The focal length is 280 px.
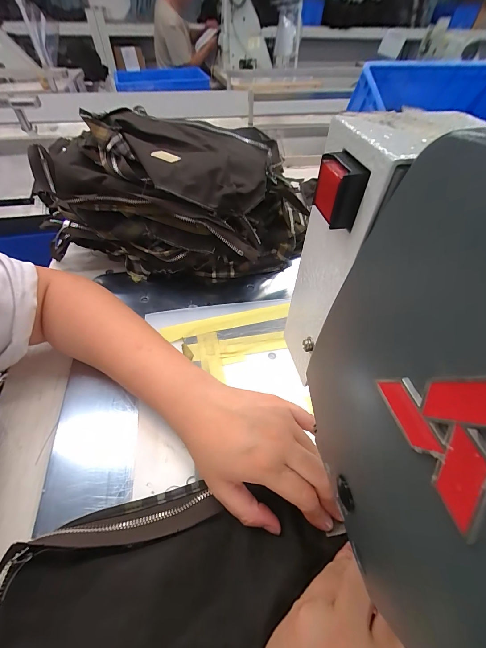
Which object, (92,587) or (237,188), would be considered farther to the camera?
(237,188)

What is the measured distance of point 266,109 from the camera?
100.6 cm

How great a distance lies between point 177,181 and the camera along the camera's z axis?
326mm

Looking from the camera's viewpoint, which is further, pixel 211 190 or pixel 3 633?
pixel 211 190

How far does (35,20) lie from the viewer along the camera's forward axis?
52.15 inches

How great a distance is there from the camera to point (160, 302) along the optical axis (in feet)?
1.229

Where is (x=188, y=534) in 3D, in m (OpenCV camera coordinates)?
(-0.041, 0.159, 0.210)

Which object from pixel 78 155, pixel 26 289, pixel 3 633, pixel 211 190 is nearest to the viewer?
pixel 3 633

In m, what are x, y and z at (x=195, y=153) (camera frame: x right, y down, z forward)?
(-0.060, -0.214, 0.350)

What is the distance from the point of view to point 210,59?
6.208ft

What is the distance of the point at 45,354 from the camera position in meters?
0.327

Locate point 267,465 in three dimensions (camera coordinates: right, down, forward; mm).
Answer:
(17, 98, 193)

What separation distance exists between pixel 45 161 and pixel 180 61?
226.4 cm

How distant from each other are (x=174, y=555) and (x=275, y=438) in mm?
112

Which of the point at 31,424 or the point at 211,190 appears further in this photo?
the point at 211,190

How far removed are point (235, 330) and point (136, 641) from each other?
0.862 ft

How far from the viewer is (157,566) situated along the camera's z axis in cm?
19.9

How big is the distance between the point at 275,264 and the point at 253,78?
1.325 m

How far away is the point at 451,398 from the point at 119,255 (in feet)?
1.447

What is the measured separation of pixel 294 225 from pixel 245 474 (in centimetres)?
37.0

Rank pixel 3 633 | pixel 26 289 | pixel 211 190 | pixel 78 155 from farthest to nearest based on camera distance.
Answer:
1. pixel 78 155
2. pixel 211 190
3. pixel 26 289
4. pixel 3 633

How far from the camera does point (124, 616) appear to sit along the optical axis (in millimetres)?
183

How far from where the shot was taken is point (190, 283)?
0.412 meters
